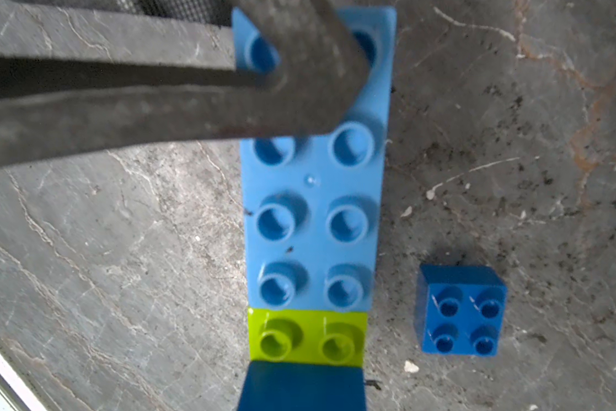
1. In the real world, how wide is the loose dark blue square brick near [462, 313]?
1.3 in
2. Distance of the light blue brick near [312, 220] from the lens?
3.5 in
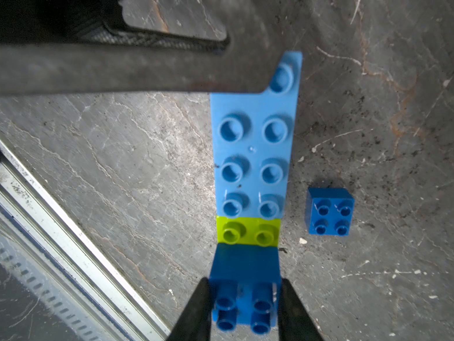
3. In the real world, how wide is the loose blue brick near [331, 212]?
1.3 in
4. Distance of the bench near [100, 151] from the lens?
6.9 in
